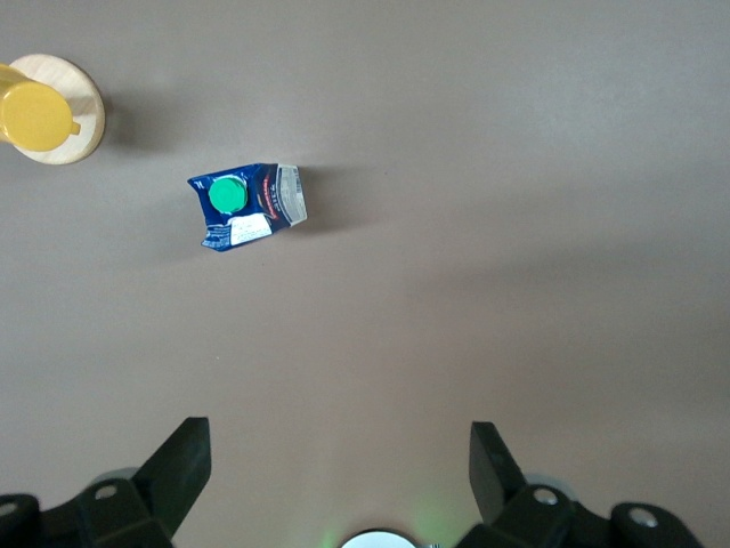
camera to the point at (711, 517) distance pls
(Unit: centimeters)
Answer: Approximately 70.1 cm.
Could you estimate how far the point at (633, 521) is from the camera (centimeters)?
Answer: I'd say 9.4 cm.
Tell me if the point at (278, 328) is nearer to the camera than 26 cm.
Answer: no
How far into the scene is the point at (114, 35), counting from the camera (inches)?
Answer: Close to 21.6 in.
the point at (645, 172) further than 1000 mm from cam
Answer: no
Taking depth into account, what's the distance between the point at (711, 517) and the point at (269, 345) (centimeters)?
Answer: Roughly 74.8 cm in a straight line.
